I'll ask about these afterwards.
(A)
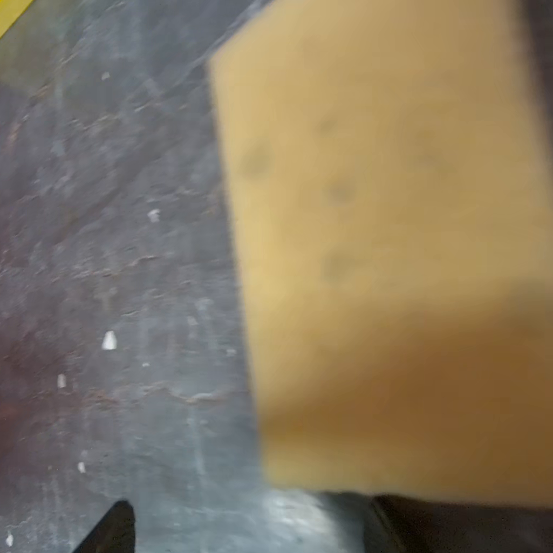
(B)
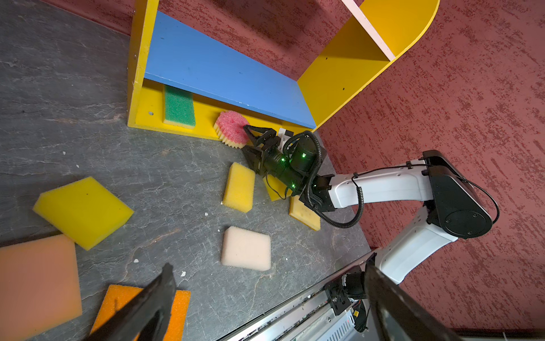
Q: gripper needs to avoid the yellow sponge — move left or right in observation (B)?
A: right
